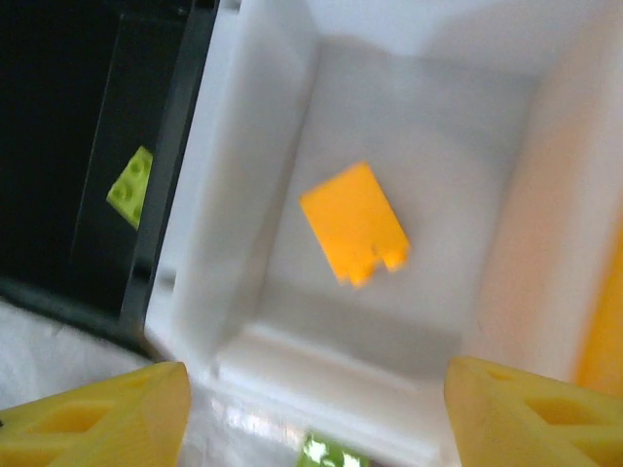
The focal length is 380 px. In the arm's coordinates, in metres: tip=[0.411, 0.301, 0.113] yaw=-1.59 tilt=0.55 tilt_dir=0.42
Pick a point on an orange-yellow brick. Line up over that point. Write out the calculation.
Orange-yellow brick: at (353, 224)
Spot straight below the gripper: (363, 316)
Offset right in the picture: about 0.001 m
Offset up in the picture: about 0.042 m
Picture right, in the arm's axes = (cos(yaw), sin(yaw)) = (cos(-1.59), sin(-1.59)) = (-0.019, -1.000)
Picture up, in the arm's axes = (-sin(yaw), cos(yaw)) = (1.000, -0.019)
Move = offset right * picture right + offset up * picture up = 0.001 * (-0.019, -1.000) + 0.042 * (1.000, -0.019) = (0.042, -0.002) m
Goal = tip + move = (0.411, 0.301) + (0.042, -0.002) = (0.453, 0.299) m
Distance to move = sqrt(0.042^2 + (-0.002)^2) = 0.042 m
Already lined up (within 0.02 m)? 0.042 >= 0.02, so no
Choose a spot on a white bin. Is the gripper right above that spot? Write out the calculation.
White bin: at (242, 195)
Spot straight below the gripper: (363, 316)
Offset right in the picture: about -0.038 m
Offset up in the picture: about 0.053 m
Picture right, in the arm's axes = (cos(yaw), sin(yaw)) = (cos(-1.59), sin(-1.59)) = (-0.019, -1.000)
Picture up, in the arm's axes = (-sin(yaw), cos(yaw)) = (1.000, -0.019)
Move = offset right * picture right + offset up * picture up = -0.038 * (-0.019, -1.000) + 0.053 * (1.000, -0.019) = (0.054, 0.037) m
Goal = tip + move = (0.411, 0.301) + (0.054, 0.037) = (0.465, 0.338) m
Distance to move = sqrt(0.054^2 + 0.037^2) = 0.065 m
Lined up (within 0.02 m)? 0.065 >= 0.02, so no
